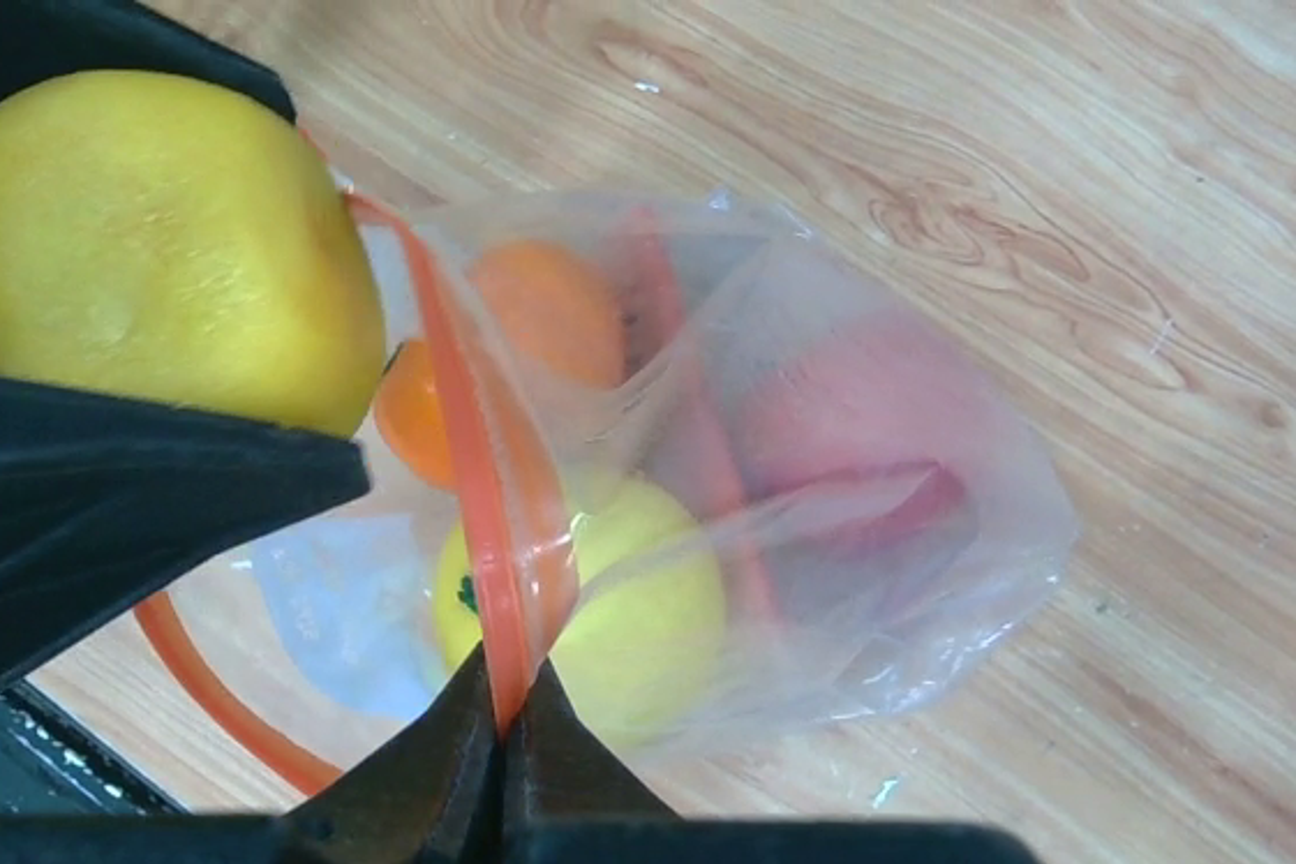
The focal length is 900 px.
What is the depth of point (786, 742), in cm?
34.1
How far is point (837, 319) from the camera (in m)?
0.336
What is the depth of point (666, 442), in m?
0.334
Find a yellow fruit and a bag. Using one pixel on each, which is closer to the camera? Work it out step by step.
Yellow fruit: at (128, 232), depth ≈ 12.8 cm
Bag: at (682, 463), depth ≈ 33.2 cm
Comparison: 12.8 < 33.2
Closer: yellow fruit
